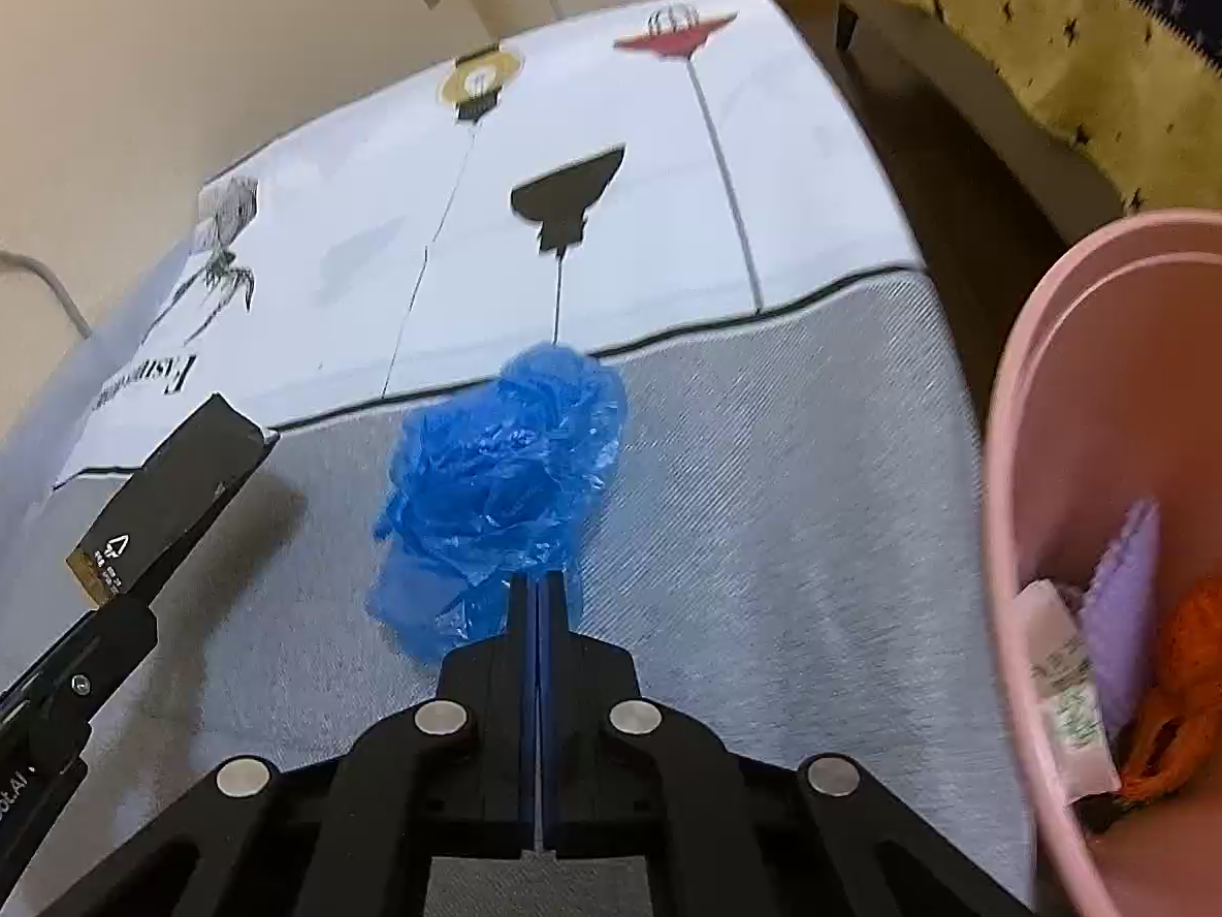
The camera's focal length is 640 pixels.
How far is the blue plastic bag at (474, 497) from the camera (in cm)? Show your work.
True span ≈ 5.3 cm
Edge pixels: (390, 477), (584, 524)
Apparent span = √((584 - 390)² + (524 - 477)²) = 200 px
Distance = focal length × true span / apparent span = 640 × 5.3 / 200 = 17.0 cm
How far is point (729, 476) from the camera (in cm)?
15.0
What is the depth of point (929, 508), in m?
0.118
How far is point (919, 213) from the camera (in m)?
0.649
